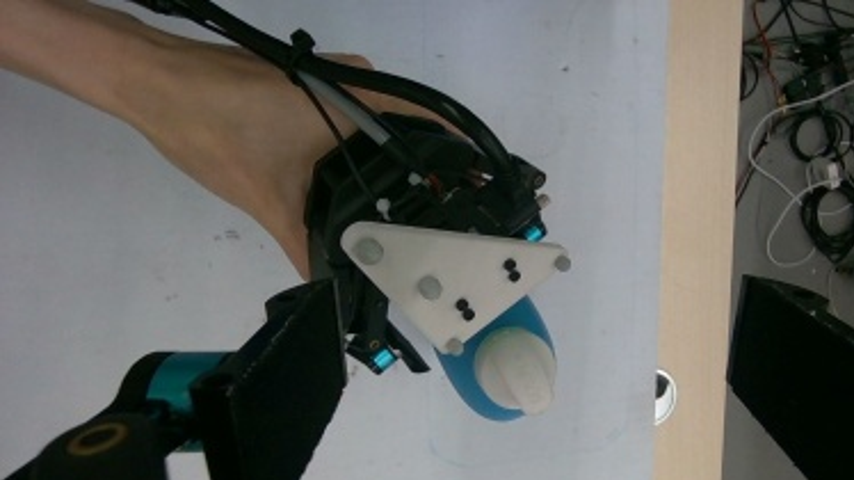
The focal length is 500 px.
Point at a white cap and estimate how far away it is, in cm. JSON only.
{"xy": [514, 366], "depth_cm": 20.0}
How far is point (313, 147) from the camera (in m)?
0.20
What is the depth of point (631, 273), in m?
0.43
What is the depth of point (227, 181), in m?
0.20
